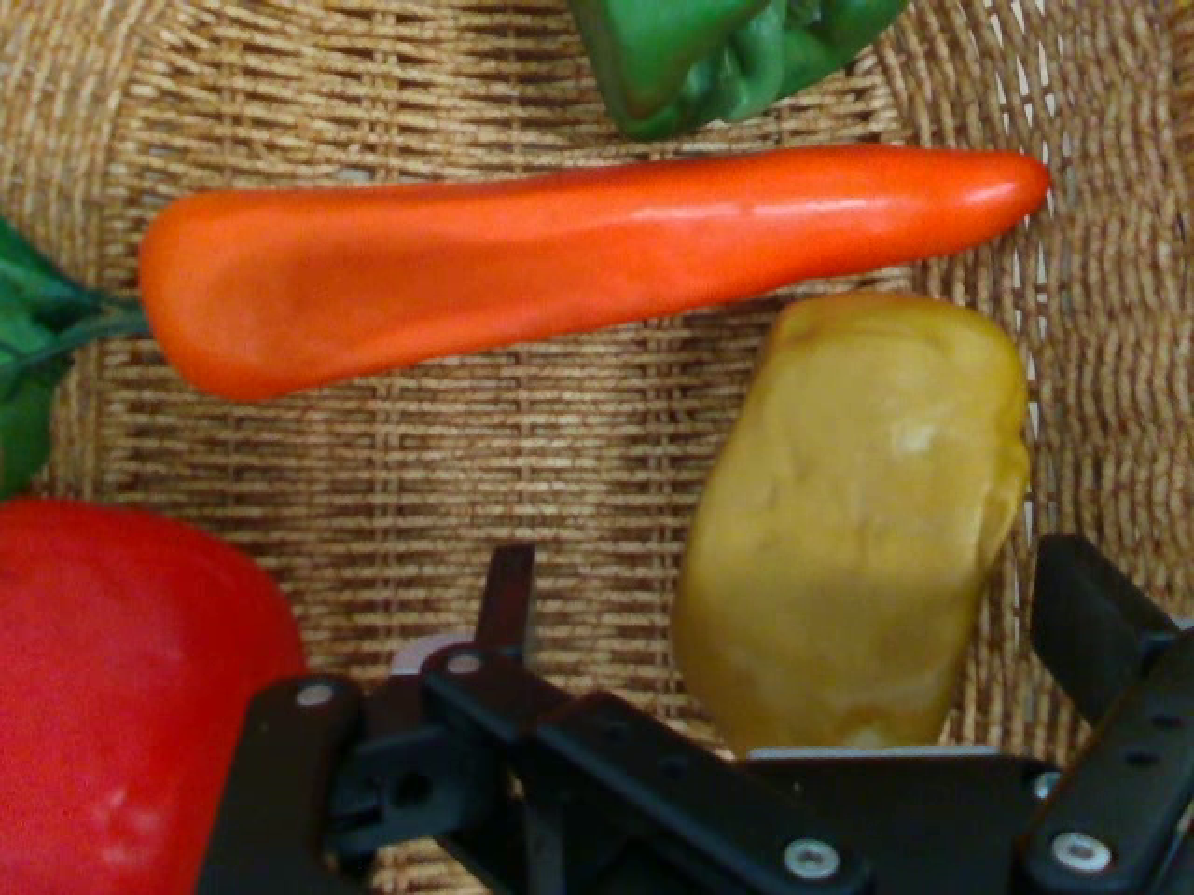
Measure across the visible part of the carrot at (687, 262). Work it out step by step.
True size ~ 16.3 cm
Edge pixels: (144, 303), (985, 241)
Size in the image = sqrt((985 - 144)**2 + (303 - 241)**2) = 843 px
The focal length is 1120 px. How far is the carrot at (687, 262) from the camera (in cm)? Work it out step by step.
Distance = focal length * true size / size in the image = 1120 * 16.3 / 843 = 21.7 cm
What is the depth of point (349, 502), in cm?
24.3
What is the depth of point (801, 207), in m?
0.217
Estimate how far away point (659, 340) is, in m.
0.246
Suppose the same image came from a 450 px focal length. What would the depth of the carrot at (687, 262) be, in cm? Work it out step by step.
Distance = focal length * true size / size in the image = 450 * 16.3 / 843 = 8.7 cm
